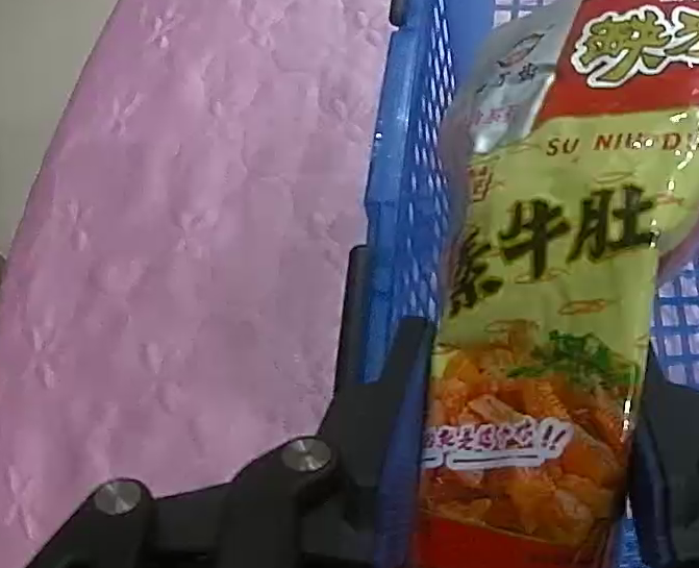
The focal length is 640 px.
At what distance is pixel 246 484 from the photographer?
0.082 metres

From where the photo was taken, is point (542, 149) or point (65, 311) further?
point (65, 311)

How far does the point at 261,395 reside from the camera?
27.5 cm

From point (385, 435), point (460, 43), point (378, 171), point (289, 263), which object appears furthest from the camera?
point (289, 263)

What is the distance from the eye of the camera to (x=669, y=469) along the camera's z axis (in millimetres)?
75

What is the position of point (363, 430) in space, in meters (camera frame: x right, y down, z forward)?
(0.001, 0.021, 0.091)

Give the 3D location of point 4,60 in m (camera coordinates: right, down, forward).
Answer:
(-0.716, -0.388, 1.091)

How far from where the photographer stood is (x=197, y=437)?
27.1 centimetres

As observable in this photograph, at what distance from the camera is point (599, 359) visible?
0.288 ft

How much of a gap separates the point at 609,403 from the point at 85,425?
0.843 ft

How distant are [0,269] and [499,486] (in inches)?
27.18

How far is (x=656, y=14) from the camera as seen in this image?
10.5cm

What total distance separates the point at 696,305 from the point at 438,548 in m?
0.224

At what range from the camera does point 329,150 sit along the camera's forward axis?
0.330m

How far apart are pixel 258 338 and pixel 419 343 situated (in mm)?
186

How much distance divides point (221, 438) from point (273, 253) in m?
0.091

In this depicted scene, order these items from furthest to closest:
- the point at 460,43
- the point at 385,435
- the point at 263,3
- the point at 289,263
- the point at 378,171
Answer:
the point at 263,3 > the point at 289,263 > the point at 460,43 > the point at 378,171 > the point at 385,435

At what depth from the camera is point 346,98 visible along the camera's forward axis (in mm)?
345

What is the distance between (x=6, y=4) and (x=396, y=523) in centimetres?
147.8

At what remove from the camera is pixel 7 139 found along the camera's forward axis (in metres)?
0.998

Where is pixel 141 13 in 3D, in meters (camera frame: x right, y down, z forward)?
(-0.155, -0.177, 0.404)

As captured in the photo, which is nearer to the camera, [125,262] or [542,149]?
[542,149]

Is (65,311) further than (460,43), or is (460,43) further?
(65,311)
